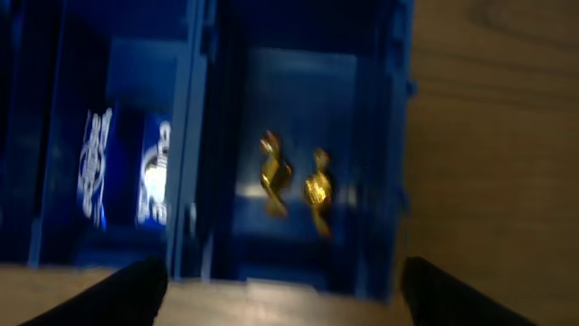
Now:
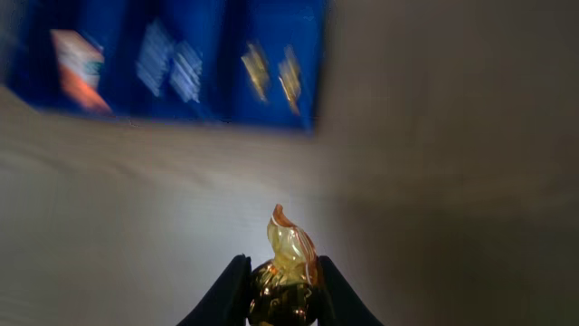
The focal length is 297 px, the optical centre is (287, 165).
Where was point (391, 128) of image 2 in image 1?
[460, 256]
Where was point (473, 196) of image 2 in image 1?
out of view
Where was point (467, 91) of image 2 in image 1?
[562, 204]
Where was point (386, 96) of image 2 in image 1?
[454, 210]
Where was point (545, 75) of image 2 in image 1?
out of view
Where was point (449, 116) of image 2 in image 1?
[537, 239]
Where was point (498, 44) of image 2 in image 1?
out of view
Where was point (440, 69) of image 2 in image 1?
[527, 170]
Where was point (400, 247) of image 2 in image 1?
out of view
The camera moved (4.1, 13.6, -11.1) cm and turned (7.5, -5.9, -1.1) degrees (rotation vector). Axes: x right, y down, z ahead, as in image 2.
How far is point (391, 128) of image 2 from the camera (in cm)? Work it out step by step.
Same point in image 1: (460, 256)
Lens distortion: small
With the camera's turn undone = (460, 256) rotated by (-7.5, 5.9, 1.1) degrees = (512, 313)
Shift in y = 313 - 128 = 185 px
Pixels from centre = 313 - 165 = 148 px
Depth = (focal length × move down - pixels from centre × move ahead) / shift = (297 × 13.6 - 148 × (-11.1)) / 185 = (4039.2 - (-1642.8)) / 185 = 5682 / 185 = 30.7 cm
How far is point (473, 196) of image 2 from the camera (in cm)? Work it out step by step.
Same point in image 1: out of view, so can't triangulate
Depth ≈ 28.6 cm
